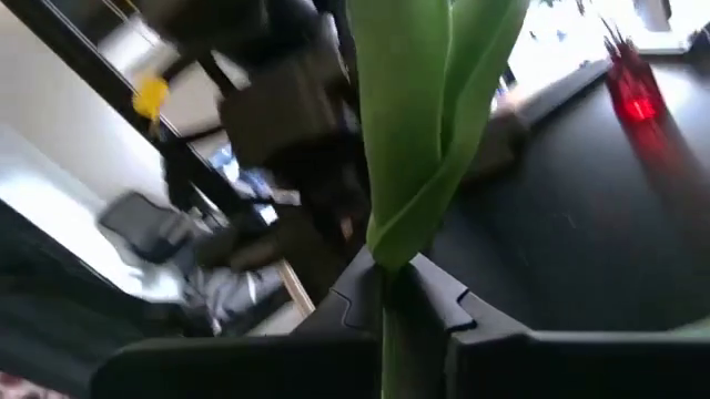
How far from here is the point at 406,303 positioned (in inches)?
3.28

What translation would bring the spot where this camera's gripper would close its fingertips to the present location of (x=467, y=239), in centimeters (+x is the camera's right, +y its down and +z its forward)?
(15.1, 4.4, 44.2)

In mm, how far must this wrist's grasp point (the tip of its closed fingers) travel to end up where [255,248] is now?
122

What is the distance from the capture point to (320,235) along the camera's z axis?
0.191 metres

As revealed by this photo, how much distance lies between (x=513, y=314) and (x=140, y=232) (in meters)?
3.548

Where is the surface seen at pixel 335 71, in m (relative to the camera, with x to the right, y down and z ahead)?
(-0.012, -0.056, 0.156)

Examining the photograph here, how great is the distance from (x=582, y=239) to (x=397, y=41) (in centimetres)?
44.7

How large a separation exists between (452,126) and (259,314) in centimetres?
74.4

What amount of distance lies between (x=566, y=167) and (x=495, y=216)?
0.414 feet

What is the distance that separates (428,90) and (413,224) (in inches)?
1.25

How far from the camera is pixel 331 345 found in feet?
0.117

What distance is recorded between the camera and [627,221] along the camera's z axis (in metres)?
0.412

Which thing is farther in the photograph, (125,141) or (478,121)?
(125,141)

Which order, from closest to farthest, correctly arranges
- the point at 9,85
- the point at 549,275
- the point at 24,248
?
the point at 549,275, the point at 24,248, the point at 9,85

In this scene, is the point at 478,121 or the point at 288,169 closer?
the point at 478,121

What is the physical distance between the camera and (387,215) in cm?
9.0

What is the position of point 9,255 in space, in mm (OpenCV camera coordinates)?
(-2040, 324, 2061)

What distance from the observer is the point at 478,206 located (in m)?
0.596

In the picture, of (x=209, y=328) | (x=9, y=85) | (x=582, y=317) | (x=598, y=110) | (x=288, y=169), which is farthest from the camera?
(x=9, y=85)

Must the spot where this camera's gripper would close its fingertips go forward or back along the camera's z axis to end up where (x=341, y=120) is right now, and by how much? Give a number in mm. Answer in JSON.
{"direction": "forward", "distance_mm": 55}

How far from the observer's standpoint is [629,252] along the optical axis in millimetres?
384

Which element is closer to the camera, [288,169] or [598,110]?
[288,169]

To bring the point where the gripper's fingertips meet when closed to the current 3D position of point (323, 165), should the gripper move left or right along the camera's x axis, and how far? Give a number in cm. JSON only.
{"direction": "left", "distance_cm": 3.1}

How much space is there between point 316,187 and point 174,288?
3.700 m

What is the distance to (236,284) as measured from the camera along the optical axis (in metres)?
3.042

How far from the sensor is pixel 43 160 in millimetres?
3089

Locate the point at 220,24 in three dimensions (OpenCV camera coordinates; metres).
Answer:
(-0.069, -0.085, 0.173)
